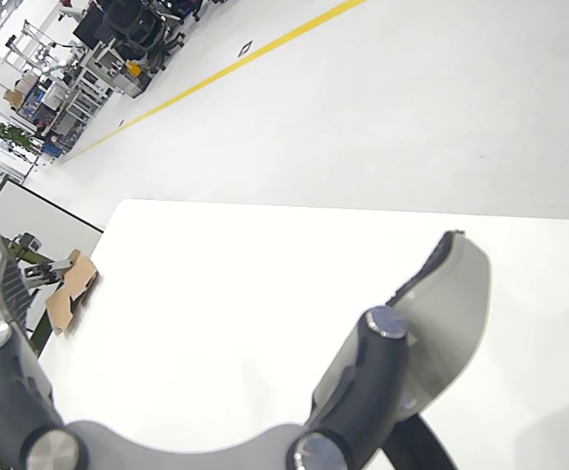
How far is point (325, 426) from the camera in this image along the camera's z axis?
67mm

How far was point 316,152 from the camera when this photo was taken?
120.0 centimetres

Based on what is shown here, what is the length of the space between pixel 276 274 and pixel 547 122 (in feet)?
2.51

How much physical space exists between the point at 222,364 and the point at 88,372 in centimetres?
32.9

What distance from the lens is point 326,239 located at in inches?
14.17

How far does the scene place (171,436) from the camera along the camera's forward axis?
1.231 feet

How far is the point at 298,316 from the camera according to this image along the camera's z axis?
340 mm

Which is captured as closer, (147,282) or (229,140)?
(147,282)

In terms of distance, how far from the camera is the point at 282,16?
5.855ft

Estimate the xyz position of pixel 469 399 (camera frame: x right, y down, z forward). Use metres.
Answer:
(0.108, 0.096, 0.232)

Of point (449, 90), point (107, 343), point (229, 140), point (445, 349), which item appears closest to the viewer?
point (445, 349)

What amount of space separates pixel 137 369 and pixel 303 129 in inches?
40.55

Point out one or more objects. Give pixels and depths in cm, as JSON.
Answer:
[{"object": "carton", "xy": [75, 284], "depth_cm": 70.6}]

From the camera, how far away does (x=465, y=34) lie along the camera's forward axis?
1.04 metres

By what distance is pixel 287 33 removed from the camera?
1663 millimetres

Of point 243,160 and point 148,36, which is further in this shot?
point 148,36

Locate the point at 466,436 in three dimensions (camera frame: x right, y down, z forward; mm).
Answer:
(103, 114, 224)

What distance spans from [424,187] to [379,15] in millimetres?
778
